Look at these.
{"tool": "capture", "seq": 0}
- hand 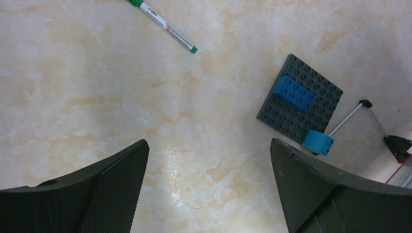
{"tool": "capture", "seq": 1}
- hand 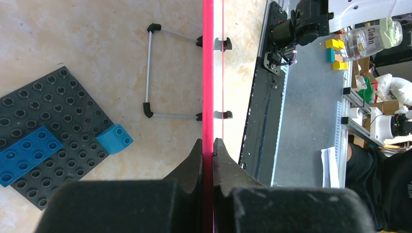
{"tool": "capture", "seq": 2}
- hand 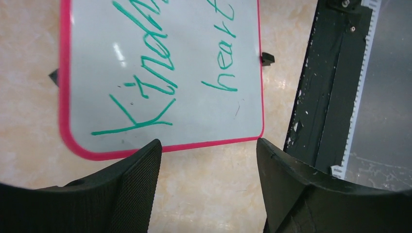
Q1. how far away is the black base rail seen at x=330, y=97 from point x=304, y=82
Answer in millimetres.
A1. 59

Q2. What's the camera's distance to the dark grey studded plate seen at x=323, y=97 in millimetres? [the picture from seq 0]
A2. 372

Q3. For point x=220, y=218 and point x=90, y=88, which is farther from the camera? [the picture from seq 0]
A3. point x=220, y=218

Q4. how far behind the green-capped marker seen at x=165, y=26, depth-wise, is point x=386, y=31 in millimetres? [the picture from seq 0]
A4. 114

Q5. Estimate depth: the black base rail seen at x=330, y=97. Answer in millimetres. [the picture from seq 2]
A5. 410

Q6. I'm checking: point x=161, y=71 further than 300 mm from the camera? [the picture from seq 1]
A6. Yep.

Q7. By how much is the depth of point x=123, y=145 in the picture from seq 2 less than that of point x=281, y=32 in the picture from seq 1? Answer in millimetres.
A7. 361

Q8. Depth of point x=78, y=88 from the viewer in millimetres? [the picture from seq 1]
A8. 275

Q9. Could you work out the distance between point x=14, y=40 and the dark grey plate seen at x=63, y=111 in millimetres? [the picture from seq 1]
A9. 98

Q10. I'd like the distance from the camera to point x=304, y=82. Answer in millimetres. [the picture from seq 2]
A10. 408

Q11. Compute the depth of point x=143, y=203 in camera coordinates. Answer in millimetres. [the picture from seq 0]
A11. 314

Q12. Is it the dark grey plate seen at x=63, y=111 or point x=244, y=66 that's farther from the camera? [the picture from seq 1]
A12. point x=244, y=66

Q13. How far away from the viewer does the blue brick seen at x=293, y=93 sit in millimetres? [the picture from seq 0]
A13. 333

